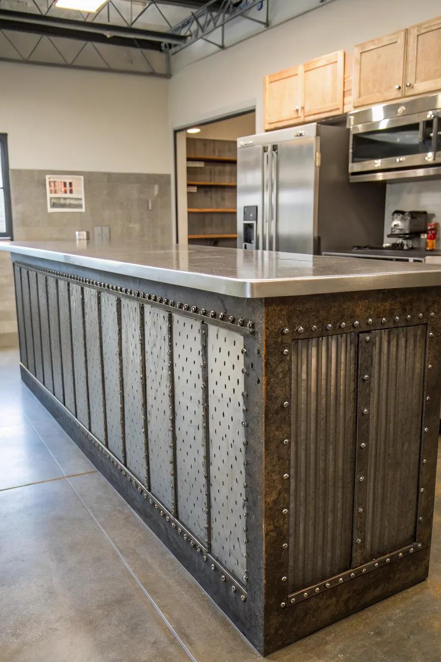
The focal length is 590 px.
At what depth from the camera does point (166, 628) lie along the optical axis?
6.02 ft

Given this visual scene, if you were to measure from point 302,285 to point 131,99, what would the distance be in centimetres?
699

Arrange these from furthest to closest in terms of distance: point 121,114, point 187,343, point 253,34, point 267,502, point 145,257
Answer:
point 121,114 → point 253,34 → point 145,257 → point 187,343 → point 267,502

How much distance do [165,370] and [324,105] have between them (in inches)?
143

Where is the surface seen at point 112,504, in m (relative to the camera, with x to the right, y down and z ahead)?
(-0.50, 0.80, 2.74)

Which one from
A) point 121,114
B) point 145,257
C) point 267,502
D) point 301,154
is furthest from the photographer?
point 121,114

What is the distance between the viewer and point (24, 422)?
3920 millimetres

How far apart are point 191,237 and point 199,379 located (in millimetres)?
6642

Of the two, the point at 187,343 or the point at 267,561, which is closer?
the point at 267,561

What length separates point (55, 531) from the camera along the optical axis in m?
2.50

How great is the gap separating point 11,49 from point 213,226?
3346 millimetres

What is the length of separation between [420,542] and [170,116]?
23.4 feet

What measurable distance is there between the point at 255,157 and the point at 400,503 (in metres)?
4.25

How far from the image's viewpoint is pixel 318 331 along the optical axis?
1652 millimetres

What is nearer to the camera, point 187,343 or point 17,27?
point 187,343

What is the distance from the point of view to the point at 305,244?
5070 mm

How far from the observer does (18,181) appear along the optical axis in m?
7.17

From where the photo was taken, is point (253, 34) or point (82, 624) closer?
point (82, 624)

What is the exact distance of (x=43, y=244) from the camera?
4137 millimetres

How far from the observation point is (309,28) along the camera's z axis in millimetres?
5409

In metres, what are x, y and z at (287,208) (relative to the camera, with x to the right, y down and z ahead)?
(0.59, -1.07, 5.24)

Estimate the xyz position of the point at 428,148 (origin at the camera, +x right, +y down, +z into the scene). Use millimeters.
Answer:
(1432, -1257, 4109)

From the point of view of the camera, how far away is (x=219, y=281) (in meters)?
1.55
